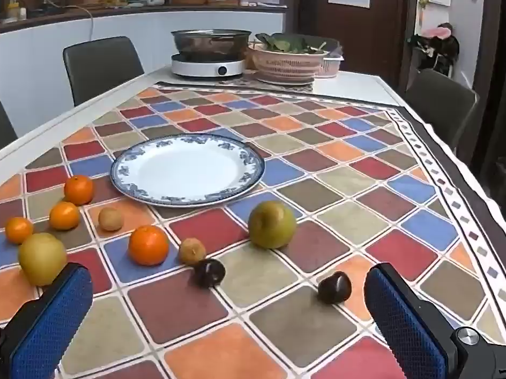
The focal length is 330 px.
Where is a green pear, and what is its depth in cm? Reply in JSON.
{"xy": [273, 219], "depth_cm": 31.2}
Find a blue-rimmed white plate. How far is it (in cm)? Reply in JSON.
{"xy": [186, 171], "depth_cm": 47.0}
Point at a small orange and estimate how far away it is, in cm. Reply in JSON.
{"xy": [148, 241], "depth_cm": 29.3}
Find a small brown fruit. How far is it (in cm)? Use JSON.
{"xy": [192, 251], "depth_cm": 29.6}
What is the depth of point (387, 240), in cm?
34.0
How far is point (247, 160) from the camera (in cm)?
48.7
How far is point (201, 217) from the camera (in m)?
0.377
